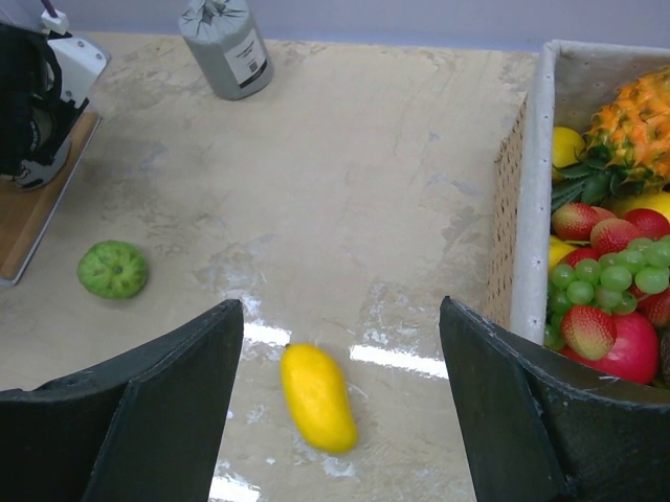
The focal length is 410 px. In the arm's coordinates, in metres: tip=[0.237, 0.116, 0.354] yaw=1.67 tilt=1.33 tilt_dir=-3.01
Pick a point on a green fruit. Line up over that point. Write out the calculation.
Green fruit: at (112, 271)
Where the gripper would land: (380, 405)
Offset right in the image ≈ -0.312 m
Offset up in the image ≈ 0.147 m
Image right, in the arm's axes = (cos(yaw), sin(yaw)) = (cos(1.67), sin(1.67)) = (-0.099, 0.995)
Image up, in the arm's axes = (-sin(yaw), cos(yaw)) = (-0.995, -0.099)
Move = offset right × image right + offset up × image up = -0.312 × (-0.099, 0.995) + 0.147 × (-0.995, -0.099) = (-0.115, -0.325) m
Target = tip + move = (0.237, 0.116) + (-0.115, -0.325) = (0.122, -0.209) m
Length of the move = √((-0.115)² + (-0.325)²) = 0.345 m
Already lined up (within 0.02 m)? 0.345 ≥ 0.02, so no
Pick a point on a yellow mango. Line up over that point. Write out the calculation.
Yellow mango: at (312, 379)
Where the gripper would land: (380, 405)
Offset right in the image ≈ -0.066 m
Offset up in the image ≈ 0.021 m
Image right, in the arm's axes = (cos(yaw), sin(yaw)) = (cos(1.67), sin(1.67)) = (-0.099, 0.995)
Image up, in the arm's axes = (-sin(yaw), cos(yaw)) = (-0.995, -0.099)
Move = offset right × image right + offset up × image up = -0.066 × (-0.099, 0.995) + 0.021 × (-0.995, -0.099) = (-0.014, -0.068) m
Target = tip + move = (0.237, 0.116) + (-0.014, -0.068) = (0.223, 0.048) m
Length of the move = √((-0.014)² + (-0.068)²) = 0.069 m
Already lined up (within 0.02 m)? 0.069 ≥ 0.02, so no
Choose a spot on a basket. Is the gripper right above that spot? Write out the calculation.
Basket: at (578, 77)
Where the gripper would land: (380, 405)
Offset right in the image ≈ 0.218 m
Offset up in the image ≈ 0.296 m
Image right, in the arm's axes = (cos(yaw), sin(yaw)) = (cos(1.67), sin(1.67)) = (-0.099, 0.995)
Image up, in the arm's axes = (-sin(yaw), cos(yaw)) = (-0.995, -0.099)
Move = offset right × image right + offset up × image up = 0.218 × (-0.099, 0.995) + 0.296 × (-0.995, -0.099) = (-0.316, 0.188) m
Target = tip + move = (0.237, 0.116) + (-0.316, 0.188) = (-0.079, 0.304) m
Length of the move = √((-0.316)² + 0.188²) = 0.368 m
Lined up (within 0.02 m)? 0.368 ≥ 0.02, so no
